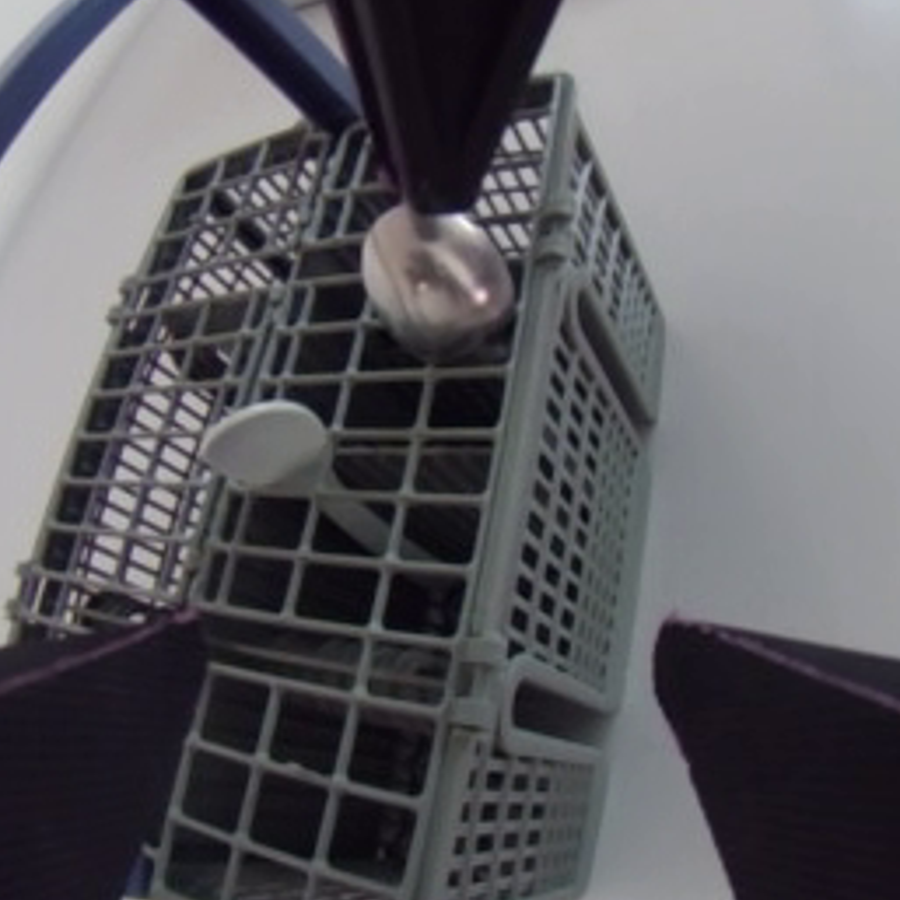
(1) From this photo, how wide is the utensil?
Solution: 2.7cm
